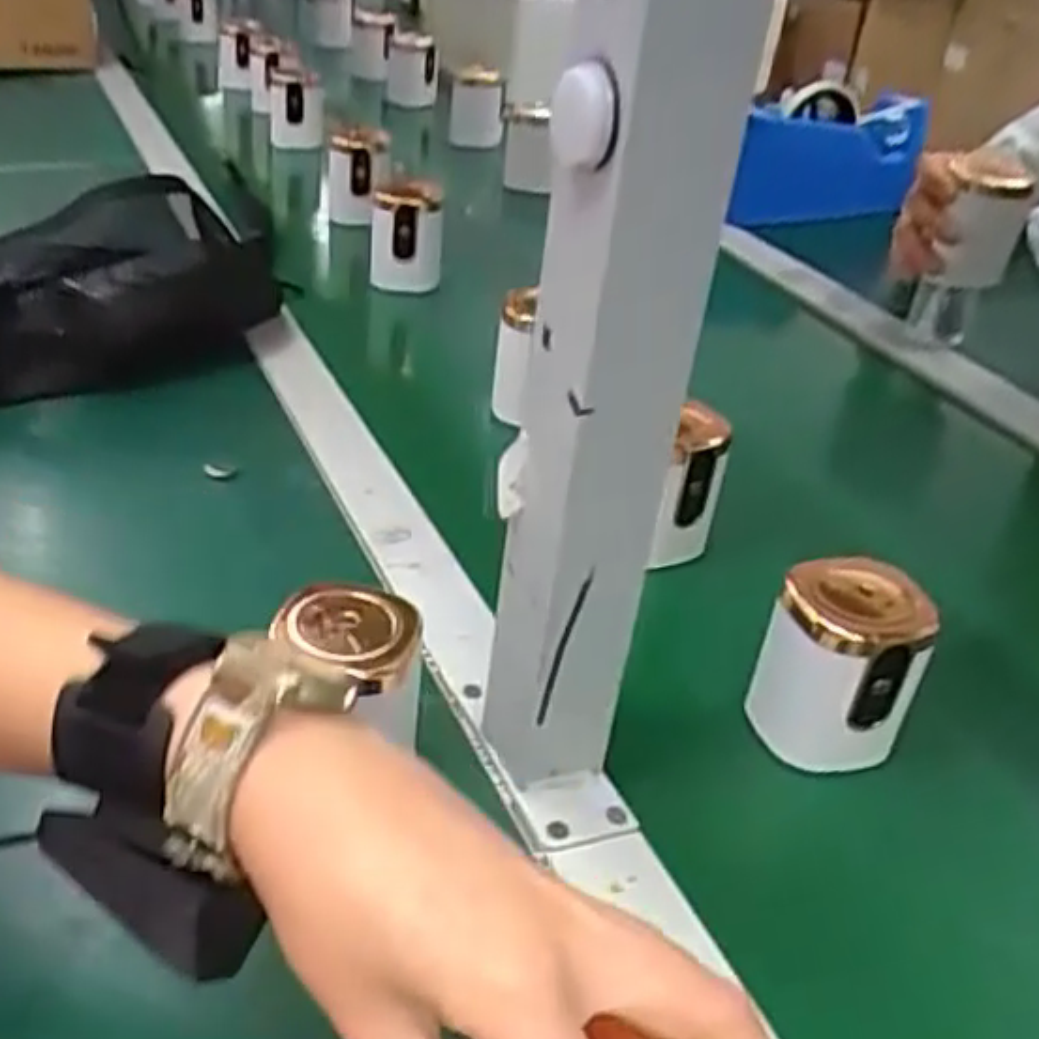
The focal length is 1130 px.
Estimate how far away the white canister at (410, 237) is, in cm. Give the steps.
Opposite edges: (408, 179), (404, 294)
True span ≈ 9.2 cm
Span in pixels = √((408 − 404)² + (294 − 179)²) = 115 px
Distance = focal length × true span / span in pixels = 1130 × 9.2 / 115 = 90.4 cm
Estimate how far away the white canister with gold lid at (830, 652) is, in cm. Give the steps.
Opposite edges: (875, 558), (804, 771)
True span ≈ 9.4 cm
Span in pixels = √((875 − 804)² + (771 − 558)²) = 225 px
Distance = focal length × true span / span in pixels = 1130 × 9.4 / 225 = 47.2 cm
